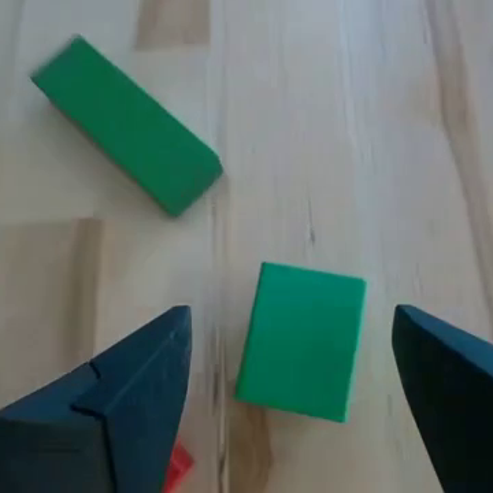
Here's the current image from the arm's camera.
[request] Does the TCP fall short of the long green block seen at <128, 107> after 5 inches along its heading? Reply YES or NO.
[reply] NO.
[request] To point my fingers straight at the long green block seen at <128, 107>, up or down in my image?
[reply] Up.
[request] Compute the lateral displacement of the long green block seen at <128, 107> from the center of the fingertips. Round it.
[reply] Left by 2 inches.
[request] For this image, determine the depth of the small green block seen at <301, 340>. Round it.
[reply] 5 inches.
